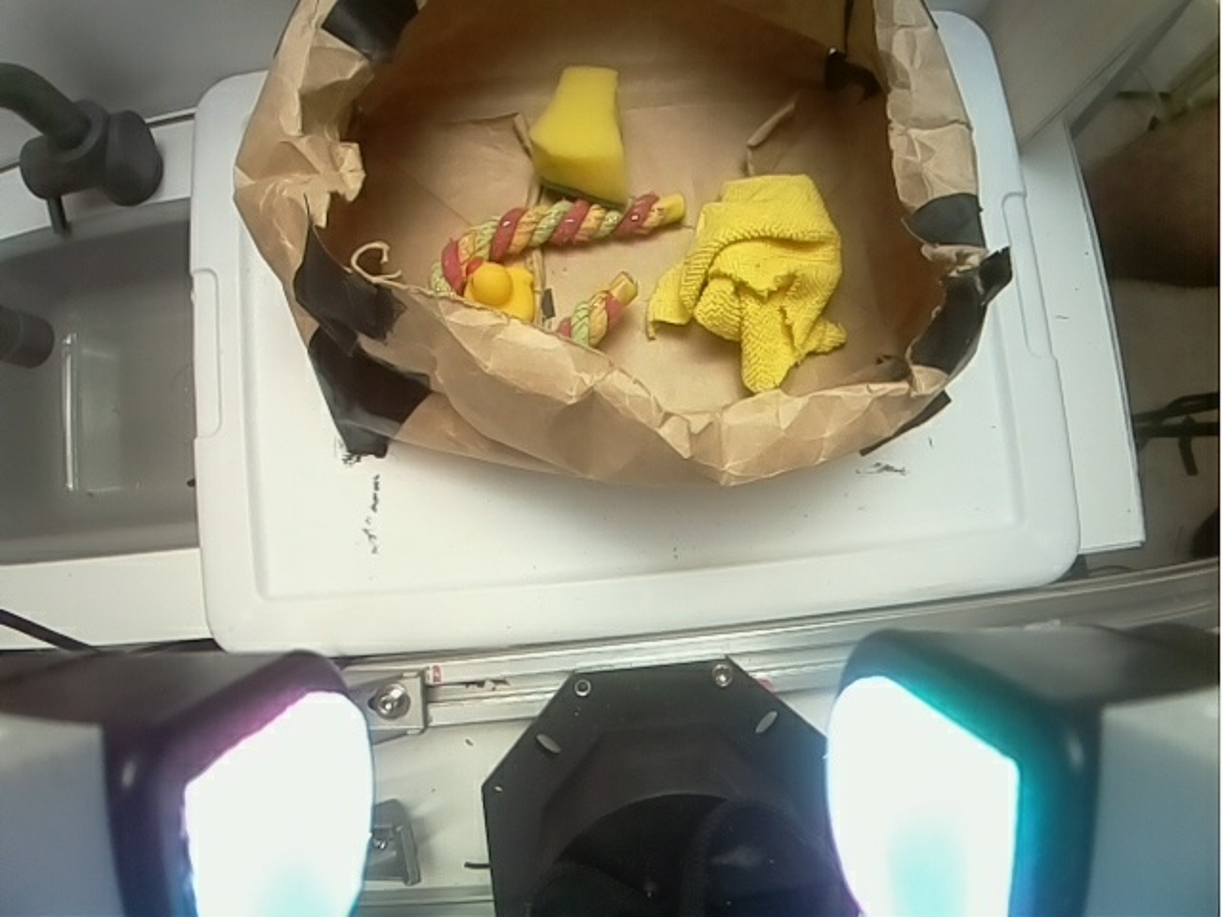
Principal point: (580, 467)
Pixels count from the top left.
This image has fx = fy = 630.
Locate the small yellow duck in 3D relative to the camera. Output x, y, z in inches, where the axes are x right, y down, z forward.
-1.4, -3.1, 10.8
so where's the yellow wedge sponge relative to the camera? x, y, z please, in inches, axes x right, y down, z forward.
0.0, -5.7, 10.6
